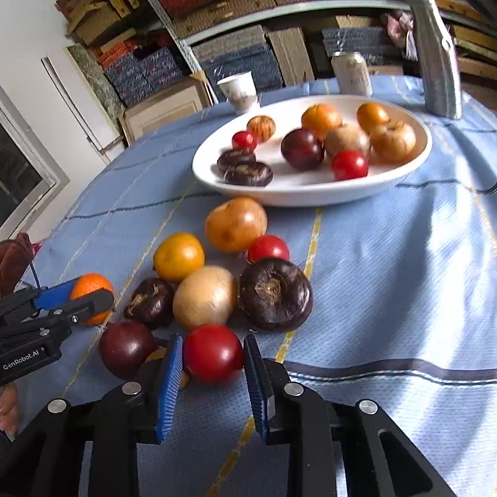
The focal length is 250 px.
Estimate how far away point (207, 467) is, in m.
0.099
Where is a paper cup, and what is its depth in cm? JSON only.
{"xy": [238, 87], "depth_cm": 38.2}
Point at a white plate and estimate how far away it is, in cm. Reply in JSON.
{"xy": [290, 188], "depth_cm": 15.2}
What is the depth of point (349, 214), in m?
0.169
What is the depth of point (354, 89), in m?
0.296
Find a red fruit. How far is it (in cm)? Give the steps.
Position in the image: (213, 352)
Edge pixels: (213, 324), (213, 383)
Size in the image = 383 - 324 = 59 px
Actual size ≈ 2.9 cm
Depth = focal length * actual size / size in the image = 250 * 2.9 / 59 = 12.3 cm
